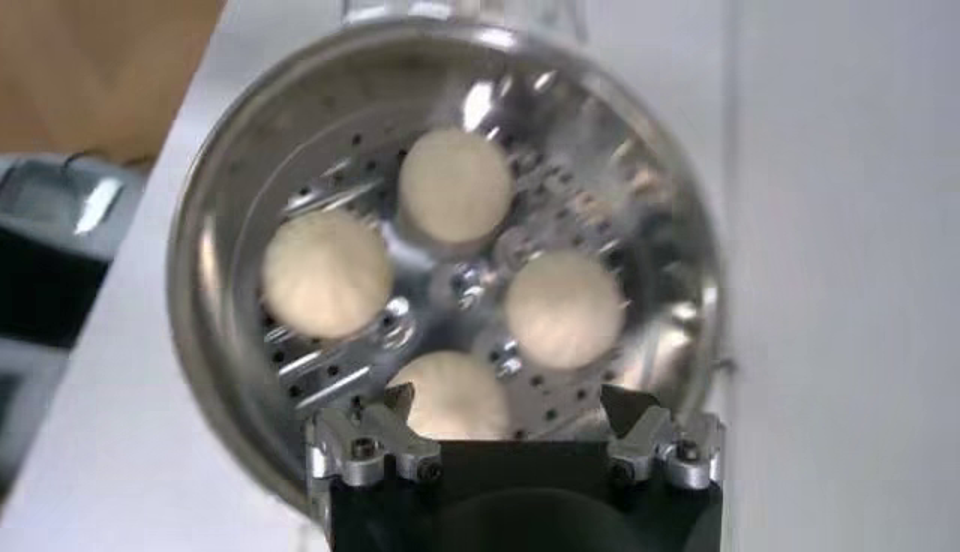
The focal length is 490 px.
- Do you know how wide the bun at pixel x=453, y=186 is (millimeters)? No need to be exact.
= 74
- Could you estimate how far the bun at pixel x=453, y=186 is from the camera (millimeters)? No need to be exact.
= 304
